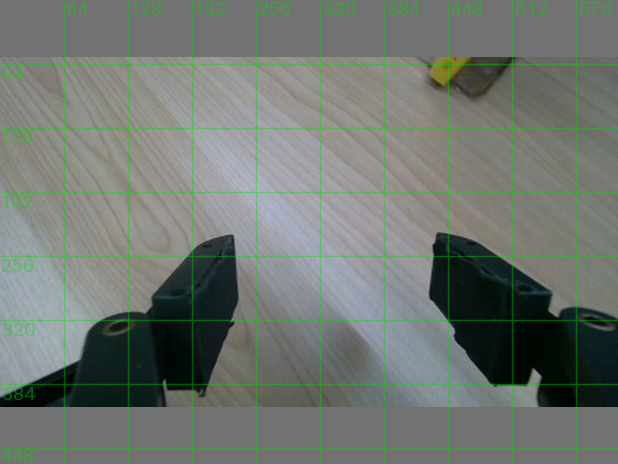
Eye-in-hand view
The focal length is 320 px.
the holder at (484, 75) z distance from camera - 9.5 inches
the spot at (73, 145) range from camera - 5.7 inches
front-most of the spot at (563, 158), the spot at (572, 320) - the spot at (572, 320)
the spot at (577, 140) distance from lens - 9.2 inches
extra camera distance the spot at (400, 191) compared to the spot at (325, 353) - 2.0 inches
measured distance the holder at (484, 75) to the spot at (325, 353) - 9.6 inches
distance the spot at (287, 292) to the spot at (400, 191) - 3.3 inches
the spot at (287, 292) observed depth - 5.1 inches
